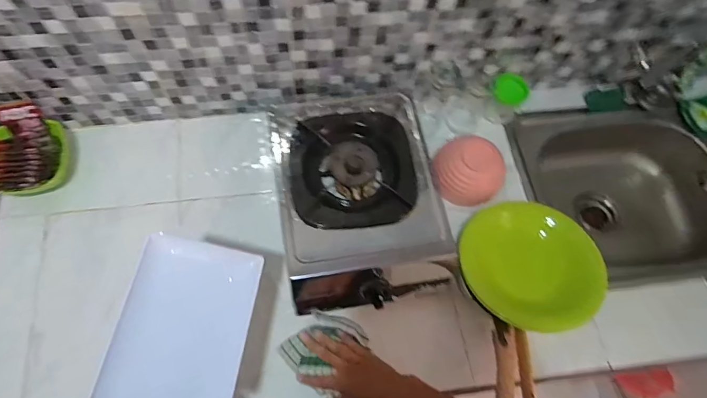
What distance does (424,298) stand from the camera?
31.13 inches

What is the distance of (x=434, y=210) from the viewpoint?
703 millimetres

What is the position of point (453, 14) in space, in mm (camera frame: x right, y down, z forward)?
(168, -314, 724)

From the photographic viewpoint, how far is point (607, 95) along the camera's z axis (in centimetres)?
97.4

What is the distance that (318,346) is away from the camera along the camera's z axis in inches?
25.81

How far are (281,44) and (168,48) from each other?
0.19 metres

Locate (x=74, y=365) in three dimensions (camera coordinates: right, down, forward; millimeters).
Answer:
(-472, 281, 662)

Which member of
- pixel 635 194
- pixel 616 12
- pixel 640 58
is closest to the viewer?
pixel 616 12

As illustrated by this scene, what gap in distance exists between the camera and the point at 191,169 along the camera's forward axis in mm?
824

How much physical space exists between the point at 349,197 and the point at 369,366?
0.29 metres

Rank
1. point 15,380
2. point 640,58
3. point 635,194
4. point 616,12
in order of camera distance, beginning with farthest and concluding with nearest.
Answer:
point 635,194 → point 640,58 → point 616,12 → point 15,380

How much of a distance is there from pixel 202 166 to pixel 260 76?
21.5 cm

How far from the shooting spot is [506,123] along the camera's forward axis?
0.91m

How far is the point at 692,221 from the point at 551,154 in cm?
32.6

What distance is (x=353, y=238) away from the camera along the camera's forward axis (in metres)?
0.68

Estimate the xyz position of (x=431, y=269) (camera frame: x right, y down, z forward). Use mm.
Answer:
(146, 136, 804)

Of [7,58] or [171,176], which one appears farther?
[171,176]

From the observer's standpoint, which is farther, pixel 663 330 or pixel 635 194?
pixel 635 194

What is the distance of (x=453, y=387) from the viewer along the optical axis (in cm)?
73.7

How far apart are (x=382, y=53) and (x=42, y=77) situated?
1.988 ft

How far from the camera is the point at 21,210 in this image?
2.418ft

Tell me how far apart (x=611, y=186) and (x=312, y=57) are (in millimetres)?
770

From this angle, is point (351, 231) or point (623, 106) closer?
point (351, 231)
